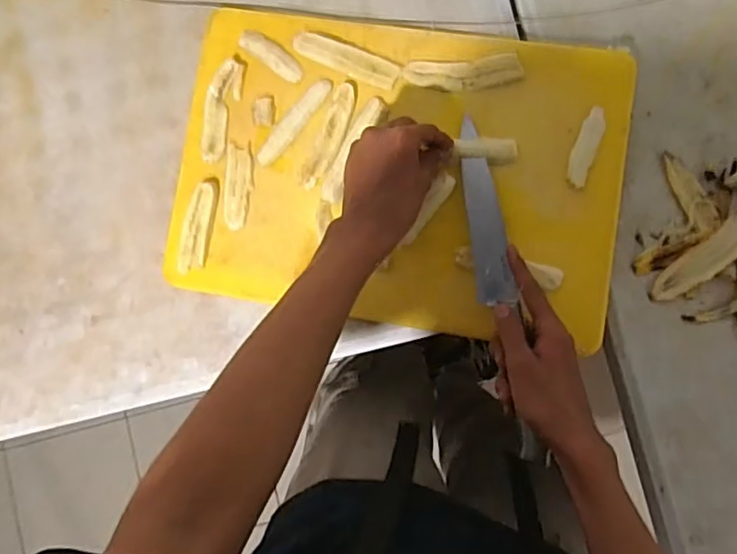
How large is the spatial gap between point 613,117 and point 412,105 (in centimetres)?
19.8

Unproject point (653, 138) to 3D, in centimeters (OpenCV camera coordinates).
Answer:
(29.2, -14.1, 55.0)

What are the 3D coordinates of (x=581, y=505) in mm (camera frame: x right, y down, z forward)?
(164, 167, 454)

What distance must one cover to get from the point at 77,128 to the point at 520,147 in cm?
47.5

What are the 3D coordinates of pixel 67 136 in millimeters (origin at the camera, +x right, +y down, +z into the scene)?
(-321, -157, 646)

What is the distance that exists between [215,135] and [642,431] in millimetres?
522

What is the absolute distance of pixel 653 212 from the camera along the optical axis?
0.55 m

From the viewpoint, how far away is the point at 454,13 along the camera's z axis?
55.7cm

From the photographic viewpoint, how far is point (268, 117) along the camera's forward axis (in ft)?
1.95

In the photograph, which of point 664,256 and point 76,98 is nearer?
point 664,256

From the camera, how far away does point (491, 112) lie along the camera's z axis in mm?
548

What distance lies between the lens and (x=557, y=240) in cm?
54.2

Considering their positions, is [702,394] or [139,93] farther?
[139,93]

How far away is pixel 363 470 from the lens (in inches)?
22.30

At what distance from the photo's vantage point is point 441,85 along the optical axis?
55.4cm

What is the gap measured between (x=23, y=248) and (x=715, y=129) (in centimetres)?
73.5

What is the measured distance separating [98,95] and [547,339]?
53.0cm

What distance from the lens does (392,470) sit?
1.837 ft

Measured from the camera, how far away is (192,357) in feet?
2.12

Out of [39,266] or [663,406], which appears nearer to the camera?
[663,406]

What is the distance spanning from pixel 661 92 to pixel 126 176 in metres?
0.57
